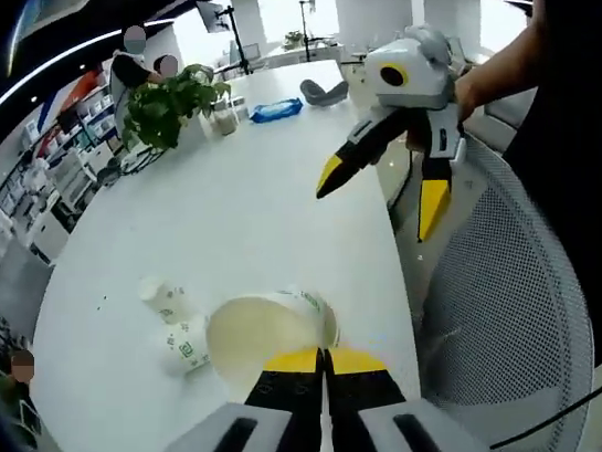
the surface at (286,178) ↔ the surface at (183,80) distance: 51.6 centimeters
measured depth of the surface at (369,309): 27.3 centimeters
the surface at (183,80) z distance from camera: 57.2 centimeters
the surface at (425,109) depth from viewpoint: 18.3 centimeters
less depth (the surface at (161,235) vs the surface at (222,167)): the surface at (161,235)
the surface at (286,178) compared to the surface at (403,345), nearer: the surface at (403,345)
